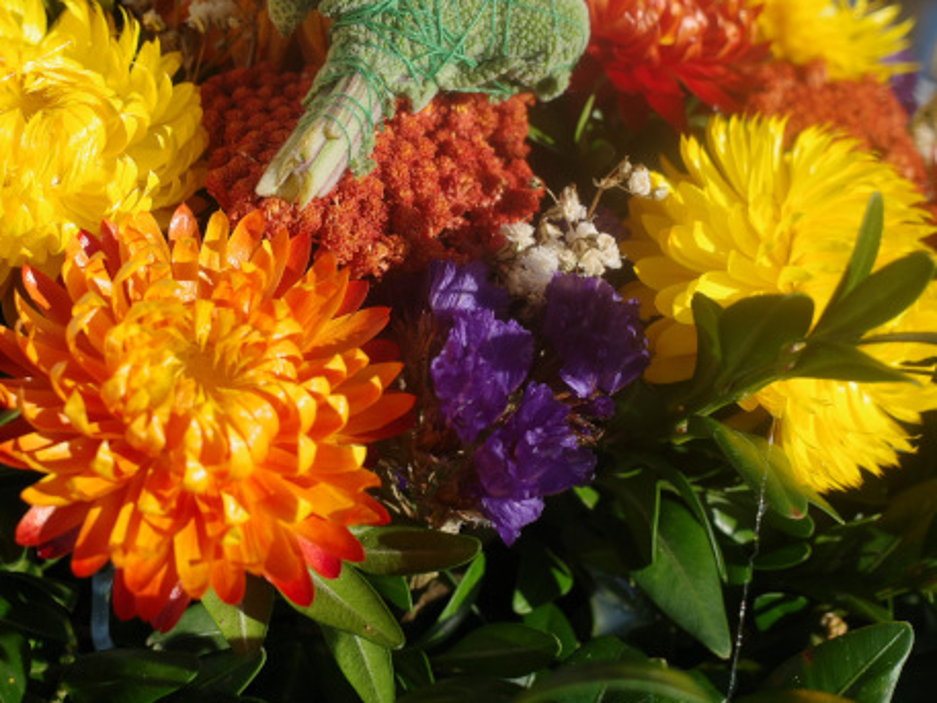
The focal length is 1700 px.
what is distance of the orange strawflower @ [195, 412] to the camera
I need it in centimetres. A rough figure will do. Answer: 19 cm
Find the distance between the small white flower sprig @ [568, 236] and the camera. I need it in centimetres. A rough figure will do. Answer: 21 cm
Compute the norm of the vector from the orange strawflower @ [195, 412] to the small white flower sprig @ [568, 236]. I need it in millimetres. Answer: 55 mm
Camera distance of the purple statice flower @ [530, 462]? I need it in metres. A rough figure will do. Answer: 0.20 m
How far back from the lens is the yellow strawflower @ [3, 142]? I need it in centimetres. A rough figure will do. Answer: 20 cm
